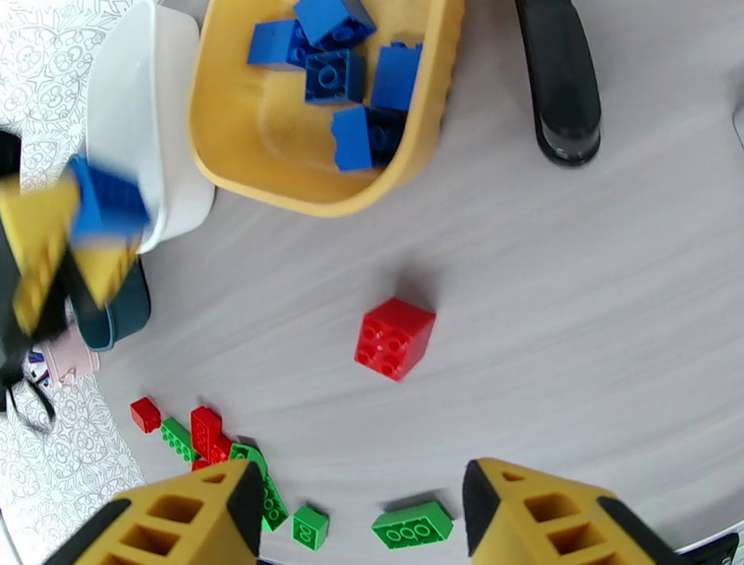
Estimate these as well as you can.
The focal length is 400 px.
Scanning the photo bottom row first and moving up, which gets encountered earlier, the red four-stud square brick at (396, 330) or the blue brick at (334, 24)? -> the red four-stud square brick
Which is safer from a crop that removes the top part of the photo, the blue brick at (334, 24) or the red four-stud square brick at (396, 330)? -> the red four-stud square brick
